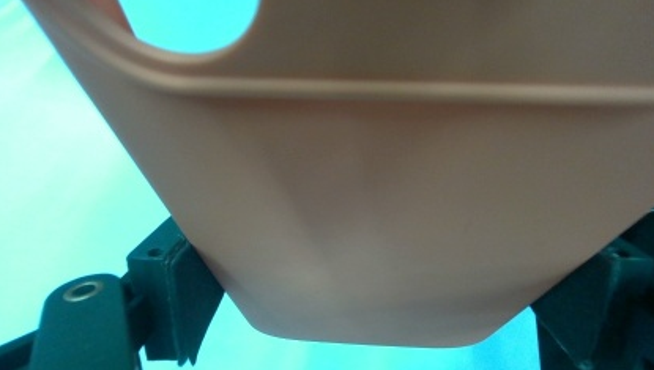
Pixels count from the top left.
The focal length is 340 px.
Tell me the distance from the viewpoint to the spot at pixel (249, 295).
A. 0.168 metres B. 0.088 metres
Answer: B.
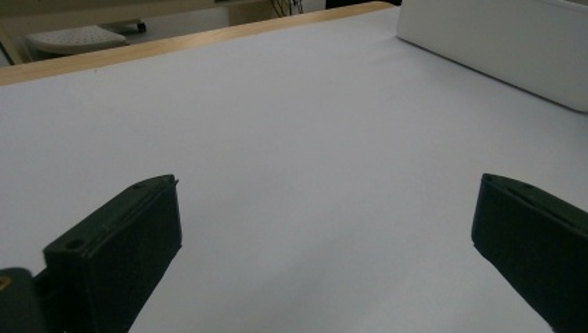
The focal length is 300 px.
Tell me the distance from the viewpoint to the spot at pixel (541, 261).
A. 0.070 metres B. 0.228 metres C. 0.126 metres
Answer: A.
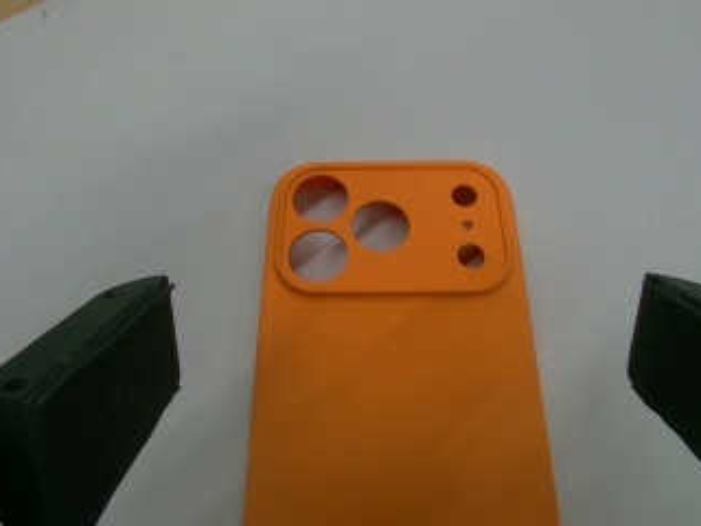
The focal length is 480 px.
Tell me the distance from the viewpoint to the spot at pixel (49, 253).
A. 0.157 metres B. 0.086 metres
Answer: A.
